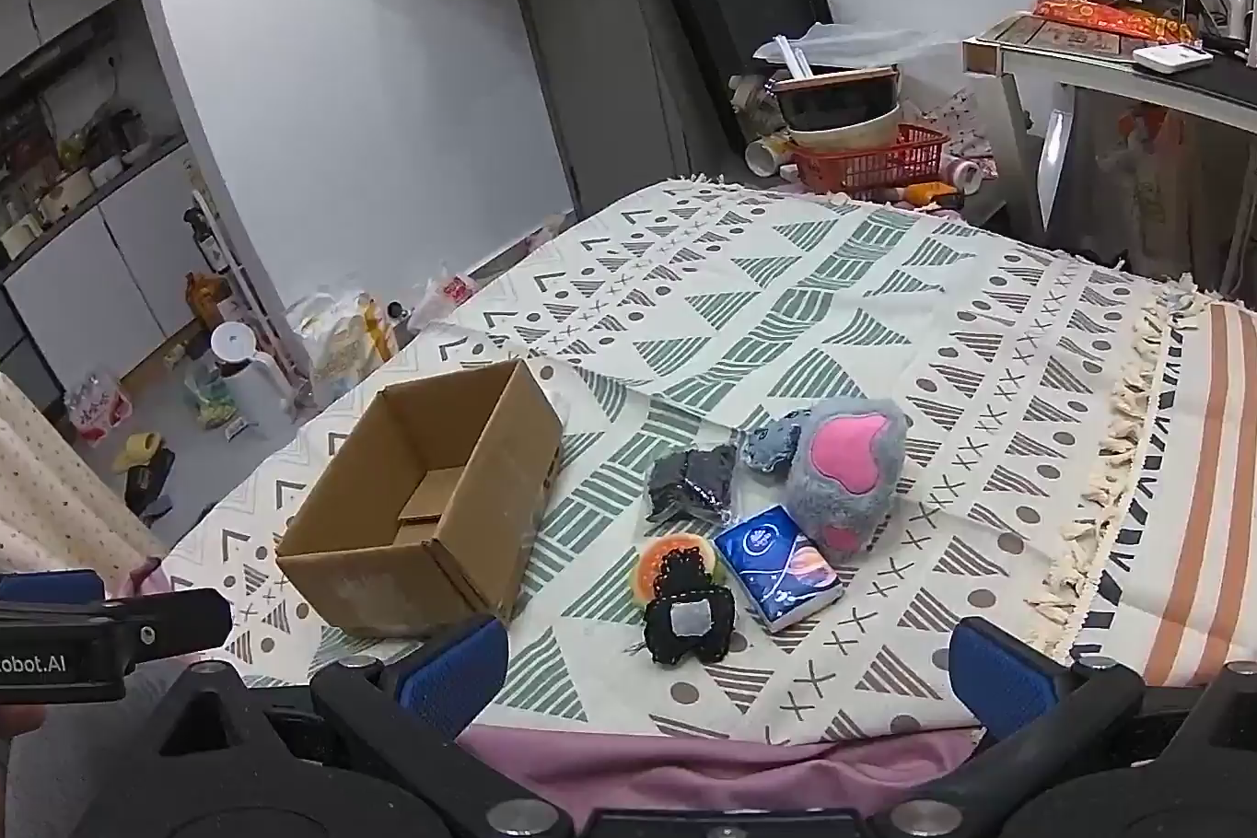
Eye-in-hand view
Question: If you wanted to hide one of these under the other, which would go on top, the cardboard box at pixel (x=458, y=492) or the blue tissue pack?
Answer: the cardboard box

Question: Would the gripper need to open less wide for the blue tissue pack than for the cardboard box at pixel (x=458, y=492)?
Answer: yes

